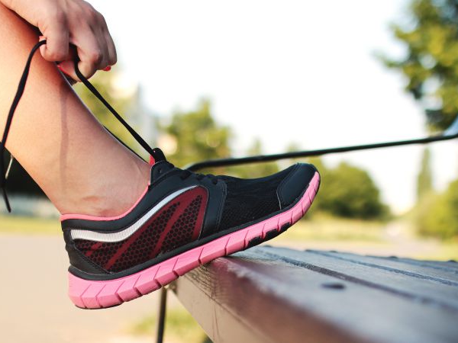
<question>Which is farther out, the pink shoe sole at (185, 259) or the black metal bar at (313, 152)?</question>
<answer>the black metal bar</answer>
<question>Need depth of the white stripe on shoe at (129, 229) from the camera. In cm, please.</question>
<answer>approximately 81.1 cm</answer>
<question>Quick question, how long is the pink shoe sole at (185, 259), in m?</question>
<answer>approximately 0.264 m</answer>
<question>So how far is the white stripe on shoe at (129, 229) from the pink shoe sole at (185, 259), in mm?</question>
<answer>approximately 65 mm</answer>
